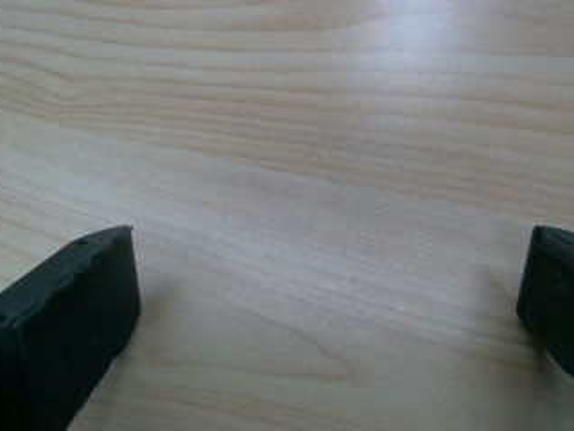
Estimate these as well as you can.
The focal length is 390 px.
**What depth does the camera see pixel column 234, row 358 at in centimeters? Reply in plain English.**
9 centimetres, roughly.

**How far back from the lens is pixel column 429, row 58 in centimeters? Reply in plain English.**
Close to 13 centimetres.

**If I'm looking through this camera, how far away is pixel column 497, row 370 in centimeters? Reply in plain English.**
About 9 centimetres from the camera.

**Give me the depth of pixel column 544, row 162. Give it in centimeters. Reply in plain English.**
The camera is 11 centimetres from pixel column 544, row 162.

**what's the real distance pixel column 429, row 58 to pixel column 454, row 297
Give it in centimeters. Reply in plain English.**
Around 8 centimetres, point to point.

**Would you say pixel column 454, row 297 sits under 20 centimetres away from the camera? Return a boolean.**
True

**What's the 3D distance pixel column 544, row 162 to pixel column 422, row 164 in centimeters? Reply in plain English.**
The distance is about 4 centimetres.

